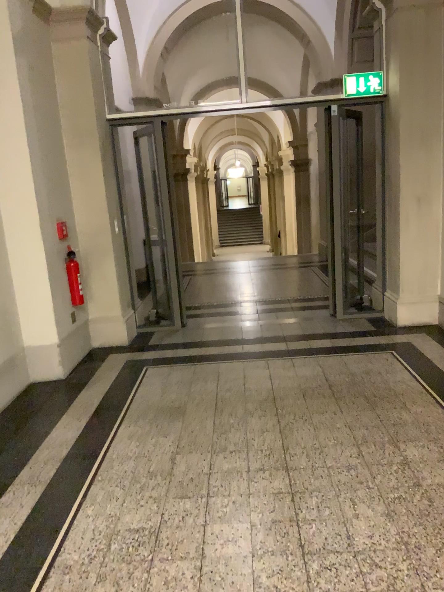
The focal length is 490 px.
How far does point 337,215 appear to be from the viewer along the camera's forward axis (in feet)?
16.1

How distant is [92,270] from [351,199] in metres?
2.64

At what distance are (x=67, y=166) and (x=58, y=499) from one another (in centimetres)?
298

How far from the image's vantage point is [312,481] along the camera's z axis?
2.39m

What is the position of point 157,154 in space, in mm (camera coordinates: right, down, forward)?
(-632, -1333, 4898)

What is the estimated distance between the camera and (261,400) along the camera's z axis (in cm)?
335

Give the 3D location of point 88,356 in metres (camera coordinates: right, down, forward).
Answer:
(-1.24, 0.62, 4.62)

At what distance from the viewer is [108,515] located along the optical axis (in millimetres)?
2254

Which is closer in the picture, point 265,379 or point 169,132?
point 265,379

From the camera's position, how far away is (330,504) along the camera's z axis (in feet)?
7.25

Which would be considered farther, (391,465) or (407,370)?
(407,370)

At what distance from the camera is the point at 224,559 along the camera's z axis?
1.94 meters

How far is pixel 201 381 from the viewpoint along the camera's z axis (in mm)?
3756

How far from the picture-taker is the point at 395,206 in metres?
4.59

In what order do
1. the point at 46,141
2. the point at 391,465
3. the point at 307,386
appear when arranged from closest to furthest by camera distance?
1. the point at 391,465
2. the point at 307,386
3. the point at 46,141

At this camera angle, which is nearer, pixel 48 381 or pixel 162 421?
pixel 162 421

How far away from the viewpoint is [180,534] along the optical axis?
2100 millimetres

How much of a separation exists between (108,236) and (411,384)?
2929 mm

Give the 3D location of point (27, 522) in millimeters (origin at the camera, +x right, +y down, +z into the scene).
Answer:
(-881, 1062, 2252)

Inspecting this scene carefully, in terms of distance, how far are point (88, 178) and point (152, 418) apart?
2.42 meters

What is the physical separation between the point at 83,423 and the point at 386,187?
11.1 feet

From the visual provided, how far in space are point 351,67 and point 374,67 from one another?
0.86ft

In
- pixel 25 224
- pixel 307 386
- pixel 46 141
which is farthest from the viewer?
pixel 46 141
